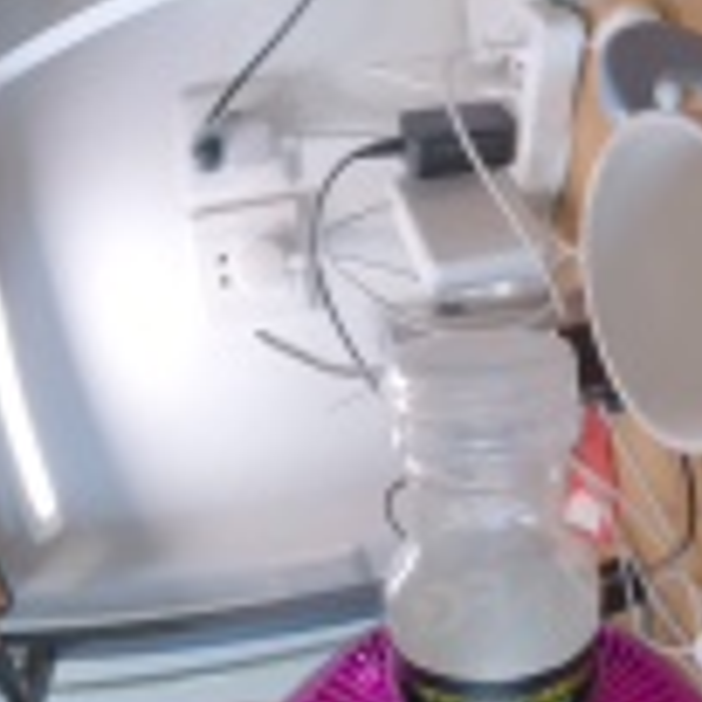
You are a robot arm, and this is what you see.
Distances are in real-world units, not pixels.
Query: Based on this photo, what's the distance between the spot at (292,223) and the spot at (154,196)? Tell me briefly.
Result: approx 109 millimeters
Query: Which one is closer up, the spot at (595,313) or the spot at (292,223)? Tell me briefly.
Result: Going with the spot at (595,313).
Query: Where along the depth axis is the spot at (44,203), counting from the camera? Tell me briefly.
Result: 420 millimeters, roughly.
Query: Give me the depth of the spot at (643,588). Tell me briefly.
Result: Looks like 321 millimeters.
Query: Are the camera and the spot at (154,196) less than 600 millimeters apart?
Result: Yes
